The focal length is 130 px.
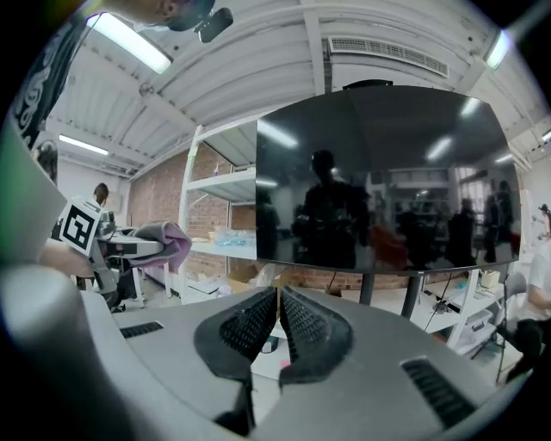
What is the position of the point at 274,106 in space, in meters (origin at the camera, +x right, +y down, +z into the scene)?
(-0.069, -1.604, 1.441)

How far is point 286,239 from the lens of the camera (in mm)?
510

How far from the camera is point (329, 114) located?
402 mm

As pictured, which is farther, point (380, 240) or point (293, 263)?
point (293, 263)

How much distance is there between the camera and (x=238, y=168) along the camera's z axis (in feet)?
4.71

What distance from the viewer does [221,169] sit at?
162.7cm

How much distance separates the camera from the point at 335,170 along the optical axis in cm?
41.0

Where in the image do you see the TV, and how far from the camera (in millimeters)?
(386, 182), 327 millimeters

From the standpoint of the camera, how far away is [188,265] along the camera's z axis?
5.530 ft

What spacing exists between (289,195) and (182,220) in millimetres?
829

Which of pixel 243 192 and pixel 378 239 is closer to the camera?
pixel 378 239

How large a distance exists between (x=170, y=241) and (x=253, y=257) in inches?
18.65

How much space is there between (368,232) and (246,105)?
2.18 metres

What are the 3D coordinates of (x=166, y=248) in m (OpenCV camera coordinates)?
(-0.205, 0.047, 0.191)

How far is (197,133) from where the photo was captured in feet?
2.90

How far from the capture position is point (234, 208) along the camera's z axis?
1.46 metres

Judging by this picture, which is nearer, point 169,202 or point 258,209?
point 258,209

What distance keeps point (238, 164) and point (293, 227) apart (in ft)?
3.96
